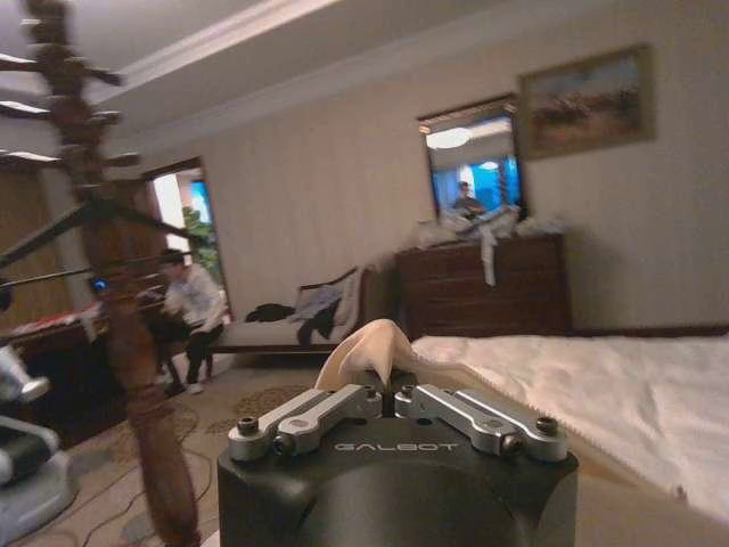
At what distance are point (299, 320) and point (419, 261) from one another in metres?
1.21

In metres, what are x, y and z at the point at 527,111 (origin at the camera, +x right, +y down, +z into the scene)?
(1.250, -1.225, 3.287)

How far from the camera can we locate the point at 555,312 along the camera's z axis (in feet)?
9.77

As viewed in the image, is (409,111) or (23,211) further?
(23,211)

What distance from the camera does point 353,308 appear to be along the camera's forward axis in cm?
336.0

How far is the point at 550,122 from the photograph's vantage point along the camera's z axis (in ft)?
10.62

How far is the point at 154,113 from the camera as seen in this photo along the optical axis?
4294 millimetres

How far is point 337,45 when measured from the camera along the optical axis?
344.2 cm

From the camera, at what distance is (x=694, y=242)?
3.01 meters

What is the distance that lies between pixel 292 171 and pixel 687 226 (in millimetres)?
3194

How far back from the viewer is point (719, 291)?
299.7 centimetres

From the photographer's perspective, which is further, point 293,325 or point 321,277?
point 321,277

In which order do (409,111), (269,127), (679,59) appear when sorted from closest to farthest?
(679,59), (409,111), (269,127)

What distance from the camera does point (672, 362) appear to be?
1287 millimetres

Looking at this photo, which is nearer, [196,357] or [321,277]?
[196,357]

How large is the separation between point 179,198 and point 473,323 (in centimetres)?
358.6

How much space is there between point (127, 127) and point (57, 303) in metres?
2.05

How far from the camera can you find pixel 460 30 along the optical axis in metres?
3.39

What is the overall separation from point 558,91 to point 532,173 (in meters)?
0.59

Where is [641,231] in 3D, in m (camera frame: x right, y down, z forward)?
(1.997, -0.314, 3.126)

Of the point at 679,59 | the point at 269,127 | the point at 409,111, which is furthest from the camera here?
the point at 269,127

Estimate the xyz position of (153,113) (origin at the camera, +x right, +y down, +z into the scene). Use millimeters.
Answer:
(-1994, -1578, 4287)

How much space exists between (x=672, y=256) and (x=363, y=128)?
2.55 meters
